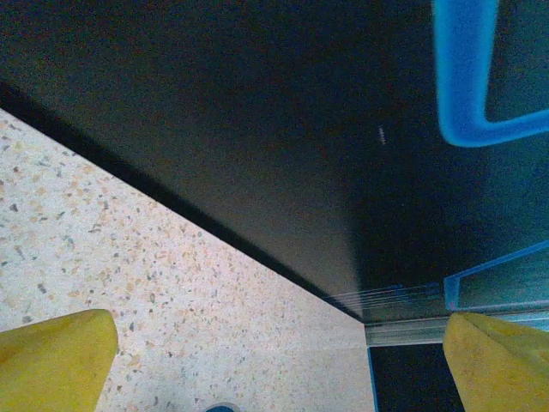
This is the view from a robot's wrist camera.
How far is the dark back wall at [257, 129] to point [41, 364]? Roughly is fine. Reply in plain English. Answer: The direct distance between the dark back wall at [257, 129] and point [41, 364] works out to 11cm.
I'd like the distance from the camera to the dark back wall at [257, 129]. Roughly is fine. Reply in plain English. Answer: The estimated depth of the dark back wall at [257, 129] from the camera is 14cm.
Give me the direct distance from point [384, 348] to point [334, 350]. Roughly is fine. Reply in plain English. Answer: A straight line from point [384, 348] to point [334, 350] would be 29cm long.
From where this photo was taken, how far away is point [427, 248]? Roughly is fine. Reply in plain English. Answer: Along the camera's viewing axis, point [427, 248] is 28cm out.
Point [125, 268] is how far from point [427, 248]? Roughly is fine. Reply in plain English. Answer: The 3D distance between point [427, 248] and point [125, 268] comes to 24cm.
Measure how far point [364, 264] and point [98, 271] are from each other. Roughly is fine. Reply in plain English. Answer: The Euclidean distance from point [364, 264] to point [98, 271] measures 24cm.
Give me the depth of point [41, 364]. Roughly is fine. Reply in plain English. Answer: The estimated depth of point [41, 364] from the camera is 7cm.
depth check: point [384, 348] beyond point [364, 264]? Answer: Yep
